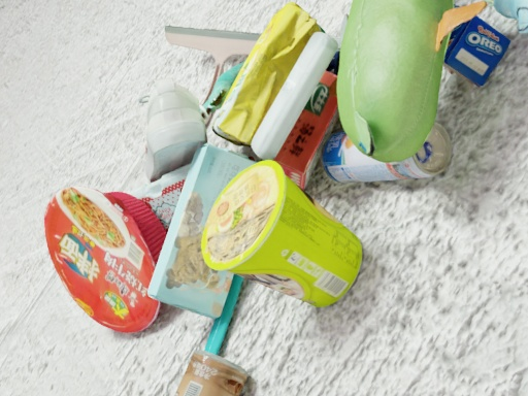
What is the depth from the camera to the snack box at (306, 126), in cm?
98.8
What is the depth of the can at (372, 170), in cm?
90.7
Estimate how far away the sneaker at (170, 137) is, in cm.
113.4
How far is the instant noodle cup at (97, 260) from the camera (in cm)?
114.0
